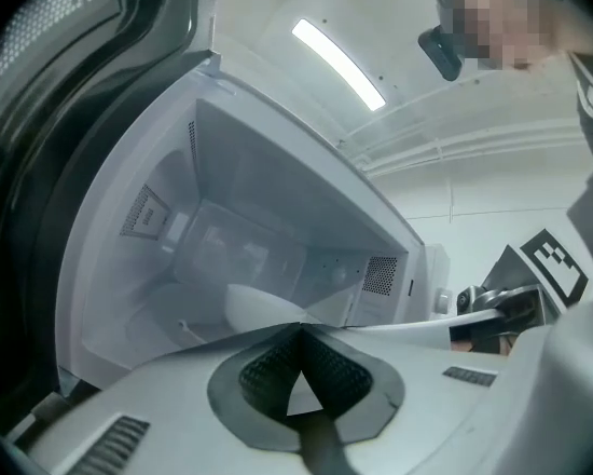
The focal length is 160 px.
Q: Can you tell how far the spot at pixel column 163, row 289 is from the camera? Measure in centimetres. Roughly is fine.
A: 19 cm
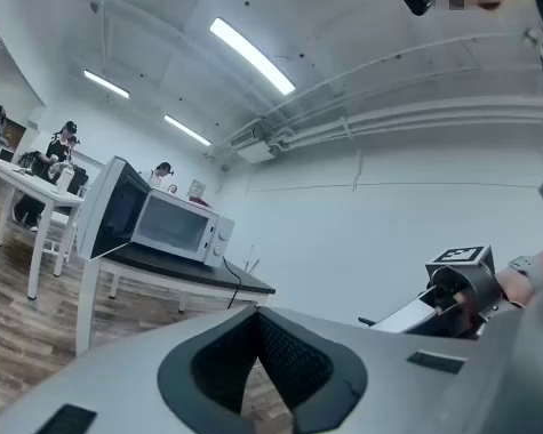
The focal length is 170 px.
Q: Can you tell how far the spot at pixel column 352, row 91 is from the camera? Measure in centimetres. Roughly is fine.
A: 222 cm
